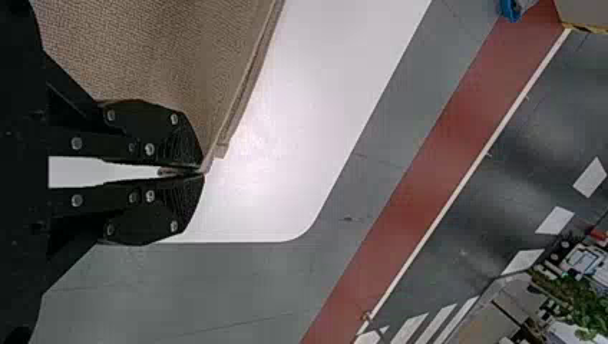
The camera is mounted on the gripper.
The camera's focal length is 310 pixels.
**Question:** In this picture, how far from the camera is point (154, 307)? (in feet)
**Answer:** 4.7 ft

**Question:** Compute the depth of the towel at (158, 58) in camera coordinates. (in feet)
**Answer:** 0.8 ft

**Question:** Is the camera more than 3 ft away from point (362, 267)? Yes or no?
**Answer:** yes

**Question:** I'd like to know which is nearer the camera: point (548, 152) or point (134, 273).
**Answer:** point (134, 273)

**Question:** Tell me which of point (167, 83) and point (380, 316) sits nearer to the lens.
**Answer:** point (167, 83)

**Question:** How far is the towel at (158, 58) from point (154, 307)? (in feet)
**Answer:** 5.0 ft

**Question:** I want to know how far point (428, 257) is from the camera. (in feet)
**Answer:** 10.2 ft

